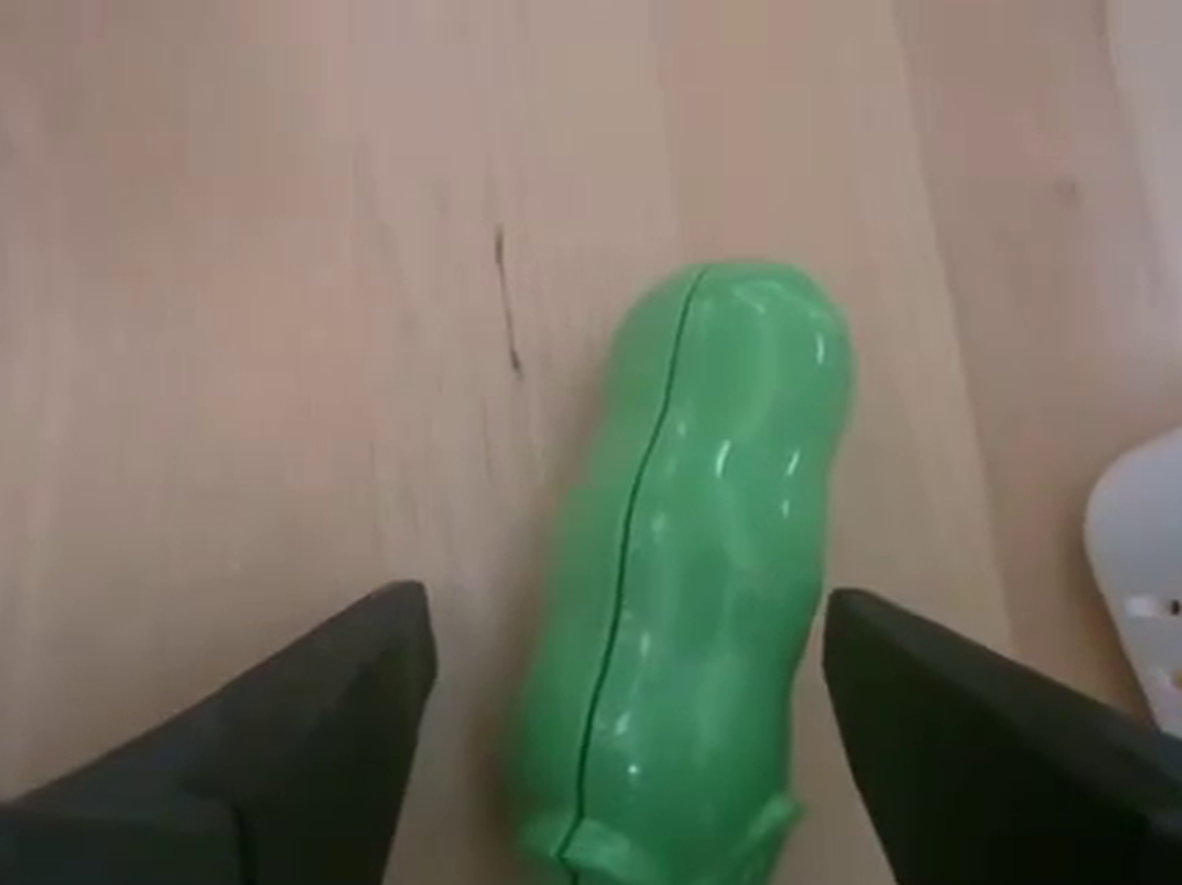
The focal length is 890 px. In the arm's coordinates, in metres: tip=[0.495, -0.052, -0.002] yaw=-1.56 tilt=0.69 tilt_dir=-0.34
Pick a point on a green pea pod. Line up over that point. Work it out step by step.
Green pea pod: pixel (685, 589)
Spot straight below the gripper: (630, 638)
Gap right in the image ≈ -0.002 m
Gap up in the image ≈ 0.002 m
Image right, in the arm's axes = (cos(yaw), sin(yaw)) = (cos(-1.56), sin(-1.56)) = (0.011, -1.000)
Image up, in the arm's axes = (-sin(yaw), cos(yaw)) = (1.000, 0.011)
Move = gap right * image right + gap up * image up = -0.002 * (0.011, -1.000) + 0.002 * (1.000, 0.011) = (0.002, 0.002) m
Target = tip + move = (0.495, -0.052) + (0.002, 0.002) = (0.497, -0.050) m
Length of the move = sqrt(0.002^2 + 0.002^2) = 0.003 m
Lined up to begin with (within 0.02 m)? 0.003 < 0.02, so yes
